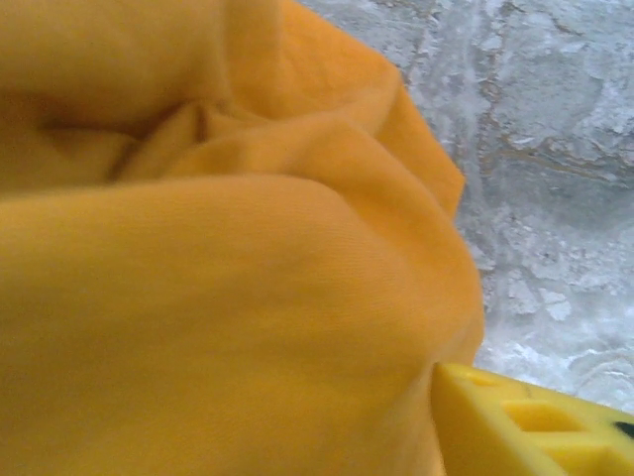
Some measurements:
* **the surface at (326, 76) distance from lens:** 14.8 cm
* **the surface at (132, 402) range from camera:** 6.7 cm
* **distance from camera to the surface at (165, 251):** 6.5 cm
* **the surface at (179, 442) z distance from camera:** 6.8 cm
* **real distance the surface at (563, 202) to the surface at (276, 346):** 16.3 cm
